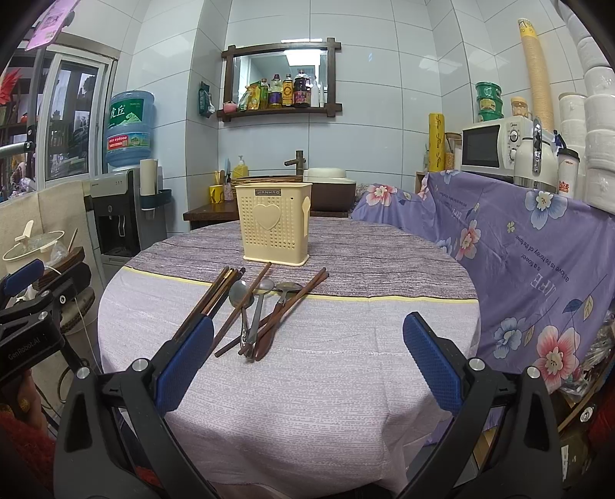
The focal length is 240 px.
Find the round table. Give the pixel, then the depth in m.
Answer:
(346, 403), 0.171 m

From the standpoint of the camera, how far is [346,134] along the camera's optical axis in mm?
1315

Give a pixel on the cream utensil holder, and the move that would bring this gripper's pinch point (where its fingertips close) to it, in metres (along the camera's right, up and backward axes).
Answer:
(274,226), offset (-0.065, 0.077, -0.312)

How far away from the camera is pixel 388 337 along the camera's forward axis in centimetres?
25.4

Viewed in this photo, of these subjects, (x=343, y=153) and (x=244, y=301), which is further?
(x=343, y=153)

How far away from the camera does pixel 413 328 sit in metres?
0.10

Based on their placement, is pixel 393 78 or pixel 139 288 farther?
pixel 393 78

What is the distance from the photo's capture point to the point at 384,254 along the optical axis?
1.678 ft

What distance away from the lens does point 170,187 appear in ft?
3.49

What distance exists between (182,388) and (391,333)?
0.814ft

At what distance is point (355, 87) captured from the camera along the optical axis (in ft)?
3.95

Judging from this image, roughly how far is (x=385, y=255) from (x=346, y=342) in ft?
0.98

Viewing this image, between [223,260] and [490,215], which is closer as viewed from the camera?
[223,260]

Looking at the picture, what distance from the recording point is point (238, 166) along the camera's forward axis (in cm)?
134.0

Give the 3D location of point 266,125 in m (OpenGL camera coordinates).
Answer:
(-0.262, 0.763, -1.316)

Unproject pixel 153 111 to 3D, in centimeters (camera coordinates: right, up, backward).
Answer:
(-82.6, 73.0, -90.5)

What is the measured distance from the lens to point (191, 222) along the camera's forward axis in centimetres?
111.8

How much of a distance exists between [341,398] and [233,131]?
1542 mm

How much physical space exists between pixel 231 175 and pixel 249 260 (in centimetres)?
104.9

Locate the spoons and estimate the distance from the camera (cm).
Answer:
(238,293), 33.0 cm
